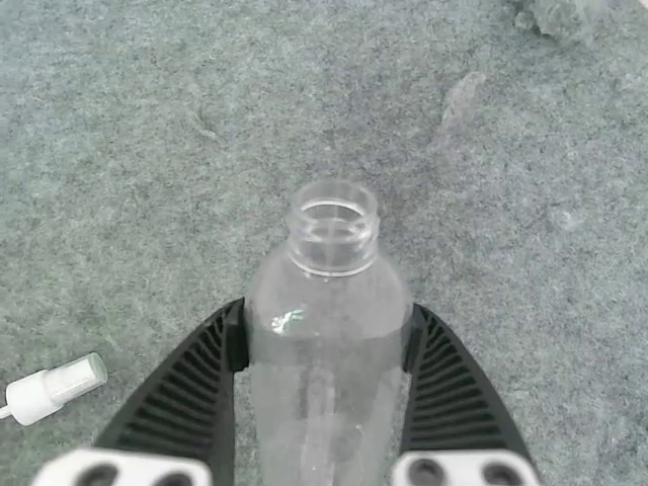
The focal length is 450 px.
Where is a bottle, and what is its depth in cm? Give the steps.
Pixel: (329, 301)
Endpoints: (249, 332), (406, 332)
Size in pixels = 406 - 249 = 157 px
Real size ≈ 4.3 cm
Depth = focal length * real size / size in pixels = 450 * 4.3 / 157 = 12.3 cm
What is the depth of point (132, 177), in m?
0.282
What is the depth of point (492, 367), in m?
0.265
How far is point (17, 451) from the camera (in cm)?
23.6
